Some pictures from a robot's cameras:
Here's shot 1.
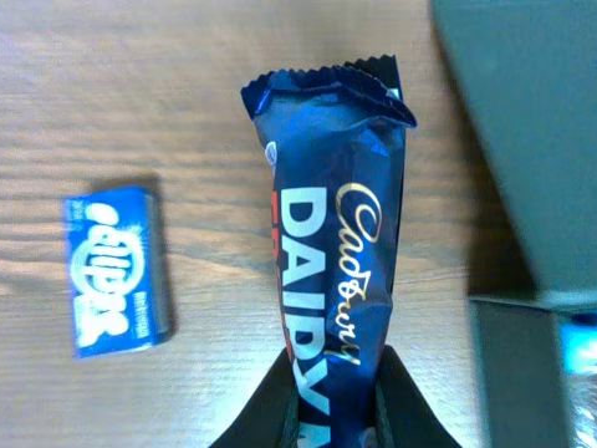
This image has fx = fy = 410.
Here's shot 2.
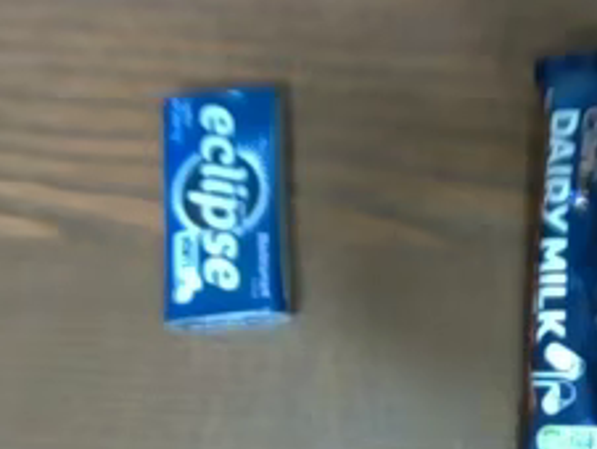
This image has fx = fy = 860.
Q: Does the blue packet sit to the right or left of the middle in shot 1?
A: Left
